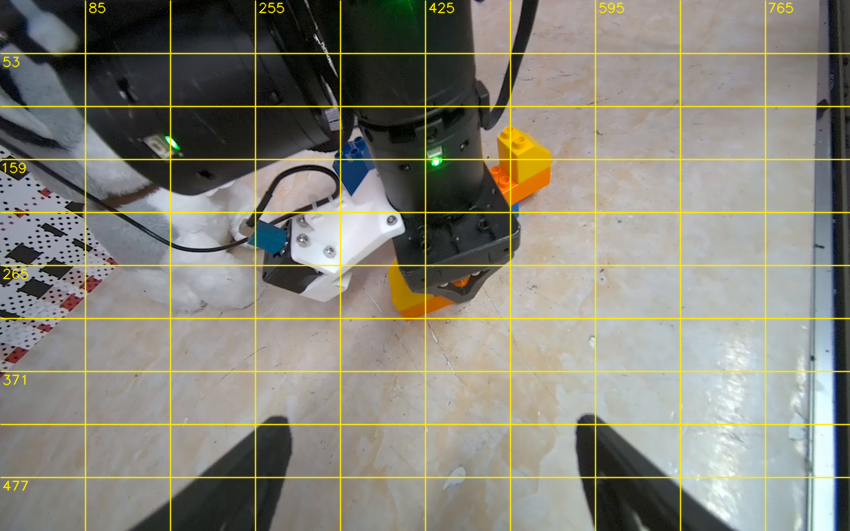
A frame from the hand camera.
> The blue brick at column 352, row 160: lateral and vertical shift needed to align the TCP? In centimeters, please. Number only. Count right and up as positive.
[-7.1, 4.2]
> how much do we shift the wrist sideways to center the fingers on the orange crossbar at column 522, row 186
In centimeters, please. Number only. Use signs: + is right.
8.0
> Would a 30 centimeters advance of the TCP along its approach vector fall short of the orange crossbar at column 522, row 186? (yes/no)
No.
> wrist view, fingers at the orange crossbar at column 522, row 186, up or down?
up
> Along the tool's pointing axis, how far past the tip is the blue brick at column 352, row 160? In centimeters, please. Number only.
22.1
